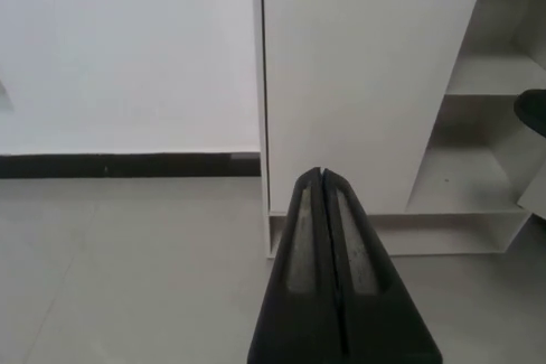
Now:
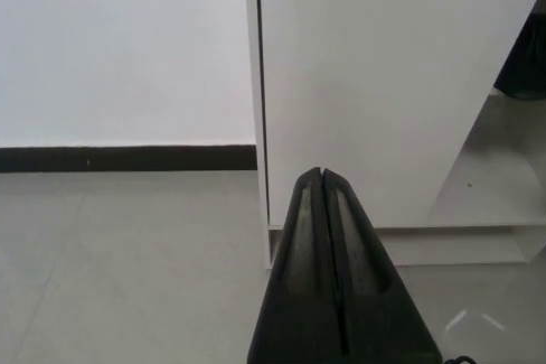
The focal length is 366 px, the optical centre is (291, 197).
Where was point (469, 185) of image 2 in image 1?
[445, 180]
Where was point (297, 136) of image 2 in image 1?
[293, 125]
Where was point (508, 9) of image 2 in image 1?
[453, 21]
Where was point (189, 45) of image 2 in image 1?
[201, 62]
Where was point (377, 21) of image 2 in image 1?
[354, 30]
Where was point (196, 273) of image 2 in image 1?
[203, 262]
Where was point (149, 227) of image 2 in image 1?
[161, 224]
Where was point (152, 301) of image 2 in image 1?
[164, 286]
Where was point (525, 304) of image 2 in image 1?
[501, 288]
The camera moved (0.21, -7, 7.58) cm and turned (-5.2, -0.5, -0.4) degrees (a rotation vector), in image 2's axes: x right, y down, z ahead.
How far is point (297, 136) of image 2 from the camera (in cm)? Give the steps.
Same point in image 1: (293, 125)
Lens distortion: small
Corrected for the turn = (293, 125) rotated by (5.2, 0.5, 0.4) degrees = (297, 90)
Disparity in y = 90 - 136 = -46 px
Pixels from centre = 90 - 197 = -107 px
Depth = (focal length * move down - pixels from centre * move ahead) / disparity = (366 * (-7) - (-107) * 7.58) / (-46) = (-2562 - (-811.06)) / (-46) = -1750.94 / (-46) = 38.1 cm
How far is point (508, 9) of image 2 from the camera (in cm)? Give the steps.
Same point in image 1: (453, 21)
Lens distortion: small
Corrected for the turn = (453, 21) rotated by (5.2, 0.5, 0.4) degrees = (466, -21)
Disparity in x = 466 - 508 = -42 px
Pixels from centre = 466 - 291 = 175 px
Depth = (focal length * move right - pixels from centre * move ahead) / disparity = (366 * 0.21 - 175 * 7.58) / (-42) = (76.86 - 1326.5) / (-42) = -1249.64 / (-42) = 29.8 cm
